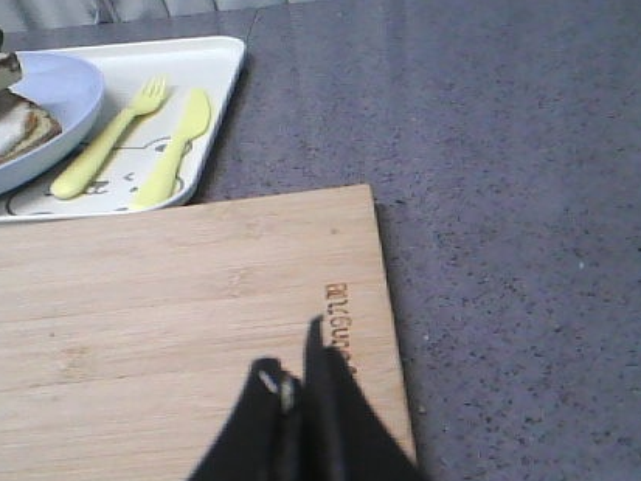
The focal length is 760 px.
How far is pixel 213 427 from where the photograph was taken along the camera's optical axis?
0.301 metres

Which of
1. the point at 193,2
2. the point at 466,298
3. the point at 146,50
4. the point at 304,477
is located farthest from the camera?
the point at 193,2

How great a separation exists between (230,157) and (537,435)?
0.912 ft

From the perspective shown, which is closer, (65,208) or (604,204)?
(604,204)

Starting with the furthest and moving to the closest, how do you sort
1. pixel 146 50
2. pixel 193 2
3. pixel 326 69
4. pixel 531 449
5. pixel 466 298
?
pixel 193 2, pixel 146 50, pixel 326 69, pixel 466 298, pixel 531 449

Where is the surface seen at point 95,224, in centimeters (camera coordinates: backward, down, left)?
(-42.5, -0.9, 12.7)

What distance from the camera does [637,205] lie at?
41.3 cm

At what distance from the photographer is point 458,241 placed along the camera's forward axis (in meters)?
0.404

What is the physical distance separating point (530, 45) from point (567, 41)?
0.028 metres

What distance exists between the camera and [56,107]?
0.589 m

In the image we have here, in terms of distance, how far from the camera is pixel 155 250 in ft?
1.306

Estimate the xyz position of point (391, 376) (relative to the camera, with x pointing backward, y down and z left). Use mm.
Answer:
(-311, 54, -28)

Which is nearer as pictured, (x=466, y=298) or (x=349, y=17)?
(x=466, y=298)

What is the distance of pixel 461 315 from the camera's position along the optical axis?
36.0cm

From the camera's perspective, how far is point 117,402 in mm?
316

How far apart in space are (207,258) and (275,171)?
0.111m

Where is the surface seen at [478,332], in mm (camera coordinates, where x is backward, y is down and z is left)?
(-349, 41, -71)

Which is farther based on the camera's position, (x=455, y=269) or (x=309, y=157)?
(x=309, y=157)

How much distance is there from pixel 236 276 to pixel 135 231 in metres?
0.077

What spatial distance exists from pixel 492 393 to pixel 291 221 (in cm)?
14.2

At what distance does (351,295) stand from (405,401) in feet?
0.216

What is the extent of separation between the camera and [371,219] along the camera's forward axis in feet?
1.313

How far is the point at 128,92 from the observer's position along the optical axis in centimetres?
59.7
